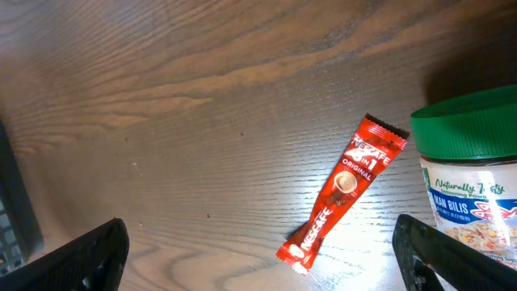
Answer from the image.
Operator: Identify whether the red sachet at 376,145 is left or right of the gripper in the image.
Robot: right
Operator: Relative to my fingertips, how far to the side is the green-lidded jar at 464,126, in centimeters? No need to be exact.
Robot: right by 10 cm
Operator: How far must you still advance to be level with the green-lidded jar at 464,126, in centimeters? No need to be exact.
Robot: 4 cm
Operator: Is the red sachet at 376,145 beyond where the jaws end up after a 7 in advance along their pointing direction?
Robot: no
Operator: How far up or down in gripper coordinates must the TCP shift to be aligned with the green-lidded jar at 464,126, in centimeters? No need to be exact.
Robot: up by 3 cm
